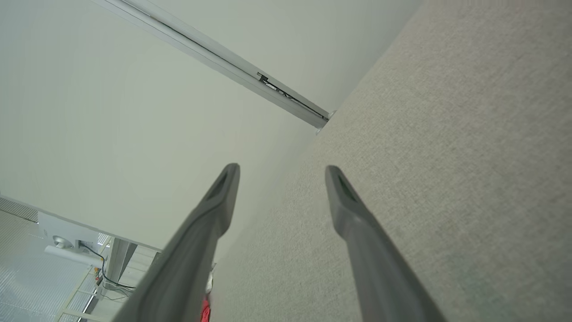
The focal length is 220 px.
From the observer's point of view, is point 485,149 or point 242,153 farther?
point 242,153

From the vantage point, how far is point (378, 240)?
0.07 meters

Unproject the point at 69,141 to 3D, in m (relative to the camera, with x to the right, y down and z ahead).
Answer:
(-0.807, -0.064, 0.788)

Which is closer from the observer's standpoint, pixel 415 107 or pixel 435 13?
pixel 415 107

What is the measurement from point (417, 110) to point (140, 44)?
0.73 m

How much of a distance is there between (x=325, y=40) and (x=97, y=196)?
1.11 metres

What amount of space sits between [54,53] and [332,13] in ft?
2.72

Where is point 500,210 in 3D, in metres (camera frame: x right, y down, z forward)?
(0.137, 0.033, 0.132)

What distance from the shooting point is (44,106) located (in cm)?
71.6

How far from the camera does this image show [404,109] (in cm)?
24.3

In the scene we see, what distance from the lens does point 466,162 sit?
0.16m

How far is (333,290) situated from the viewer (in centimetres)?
21.2

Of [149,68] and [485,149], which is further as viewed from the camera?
[149,68]

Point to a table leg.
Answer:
(114,264)

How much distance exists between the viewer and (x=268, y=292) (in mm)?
311

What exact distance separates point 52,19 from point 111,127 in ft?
1.13

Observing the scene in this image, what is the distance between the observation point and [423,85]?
236 millimetres

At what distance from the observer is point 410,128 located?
223 mm
